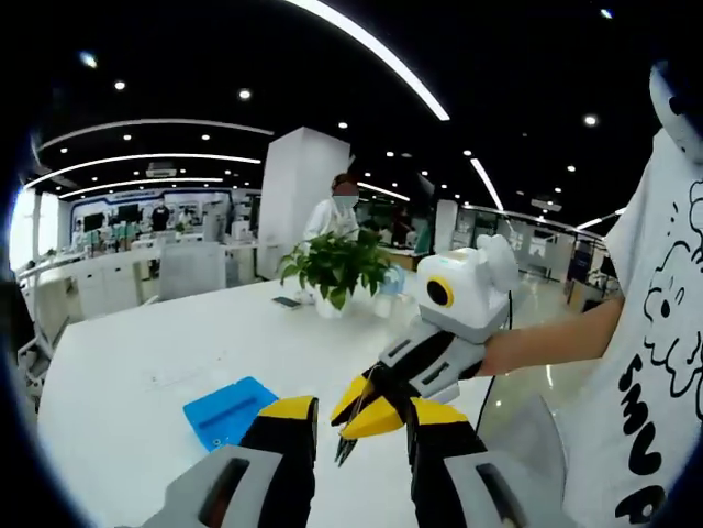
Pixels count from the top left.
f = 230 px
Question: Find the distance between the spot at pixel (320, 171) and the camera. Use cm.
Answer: 317.2

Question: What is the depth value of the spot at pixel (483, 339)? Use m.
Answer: 0.164

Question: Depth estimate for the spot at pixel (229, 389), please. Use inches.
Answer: 14.5

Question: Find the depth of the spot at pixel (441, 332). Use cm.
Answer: 20.4

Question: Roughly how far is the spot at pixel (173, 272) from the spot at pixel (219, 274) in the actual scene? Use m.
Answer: 0.392

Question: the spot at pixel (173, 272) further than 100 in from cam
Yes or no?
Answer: no

